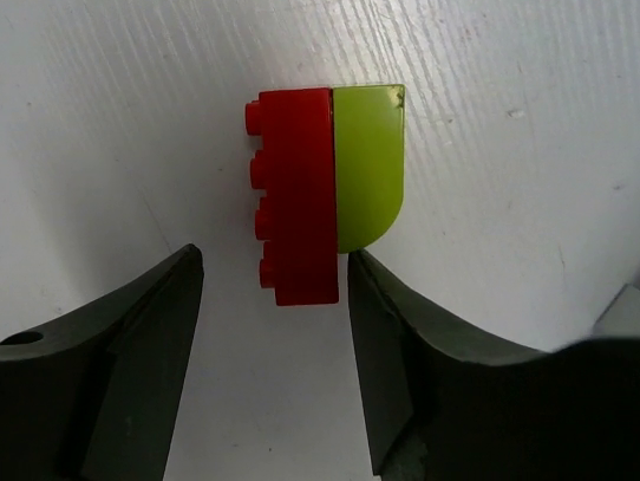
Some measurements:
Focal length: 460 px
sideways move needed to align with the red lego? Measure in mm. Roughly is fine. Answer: 7 to the right
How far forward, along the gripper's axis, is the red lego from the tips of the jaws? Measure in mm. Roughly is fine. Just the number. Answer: 10
